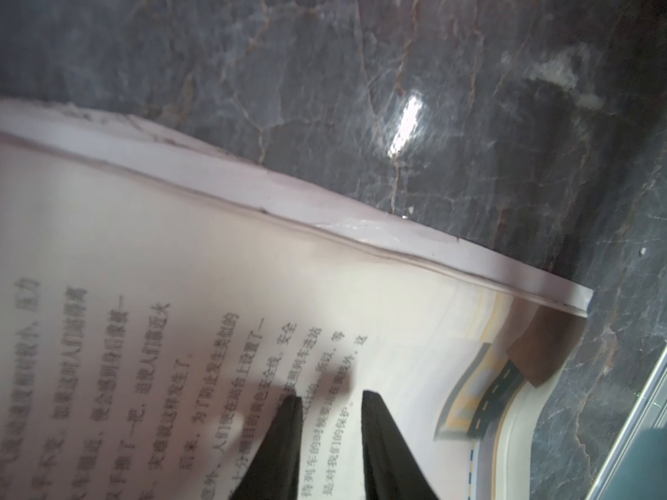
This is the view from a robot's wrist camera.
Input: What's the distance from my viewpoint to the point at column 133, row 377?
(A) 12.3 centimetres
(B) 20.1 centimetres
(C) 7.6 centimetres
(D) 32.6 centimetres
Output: (C)
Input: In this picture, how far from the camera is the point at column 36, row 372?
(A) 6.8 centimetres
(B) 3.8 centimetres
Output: (A)
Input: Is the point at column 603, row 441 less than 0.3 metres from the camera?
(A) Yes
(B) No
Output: (A)
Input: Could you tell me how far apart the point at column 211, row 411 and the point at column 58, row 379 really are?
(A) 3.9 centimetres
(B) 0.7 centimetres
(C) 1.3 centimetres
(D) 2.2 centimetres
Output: (A)
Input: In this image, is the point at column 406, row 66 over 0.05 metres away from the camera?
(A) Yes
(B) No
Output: (A)
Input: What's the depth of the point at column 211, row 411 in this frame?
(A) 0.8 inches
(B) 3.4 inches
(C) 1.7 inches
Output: (B)
